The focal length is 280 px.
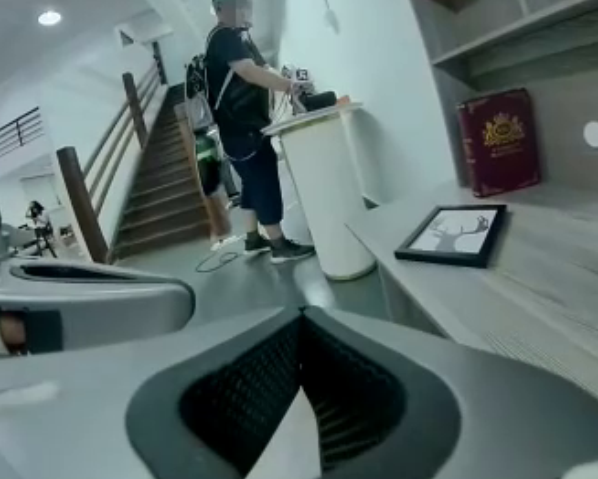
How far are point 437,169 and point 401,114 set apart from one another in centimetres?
30.4

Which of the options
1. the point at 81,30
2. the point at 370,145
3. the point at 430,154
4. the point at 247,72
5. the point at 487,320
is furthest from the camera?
the point at 81,30

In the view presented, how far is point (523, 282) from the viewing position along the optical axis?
0.963 feet

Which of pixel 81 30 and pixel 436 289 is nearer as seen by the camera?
pixel 436 289

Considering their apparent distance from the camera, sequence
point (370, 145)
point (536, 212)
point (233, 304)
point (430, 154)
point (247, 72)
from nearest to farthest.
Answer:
point (536, 212) → point (430, 154) → point (247, 72) → point (233, 304) → point (370, 145)

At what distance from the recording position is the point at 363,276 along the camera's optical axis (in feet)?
4.11

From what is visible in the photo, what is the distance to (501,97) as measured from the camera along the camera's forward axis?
1.469 feet

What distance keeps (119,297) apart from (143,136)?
4.55 metres

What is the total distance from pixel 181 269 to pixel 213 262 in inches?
10.62

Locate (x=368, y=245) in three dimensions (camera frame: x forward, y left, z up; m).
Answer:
(0.541, -0.137, -0.015)

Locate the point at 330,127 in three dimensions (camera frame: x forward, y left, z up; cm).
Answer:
(104.3, -12.6, 45.0)

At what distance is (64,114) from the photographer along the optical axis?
245.9cm

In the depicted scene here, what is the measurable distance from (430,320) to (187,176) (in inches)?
132.36

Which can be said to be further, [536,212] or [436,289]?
[536,212]

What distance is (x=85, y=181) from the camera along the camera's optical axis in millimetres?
2522

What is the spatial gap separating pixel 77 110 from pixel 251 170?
3030mm

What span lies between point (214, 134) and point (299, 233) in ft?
3.08

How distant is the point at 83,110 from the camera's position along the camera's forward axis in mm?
2734

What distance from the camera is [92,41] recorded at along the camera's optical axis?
2777 mm

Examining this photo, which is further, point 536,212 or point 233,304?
point 233,304

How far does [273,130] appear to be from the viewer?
105.3 centimetres

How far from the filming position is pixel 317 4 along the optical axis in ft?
4.57

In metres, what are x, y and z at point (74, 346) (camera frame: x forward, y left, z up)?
(0.098, 0.093, -0.049)
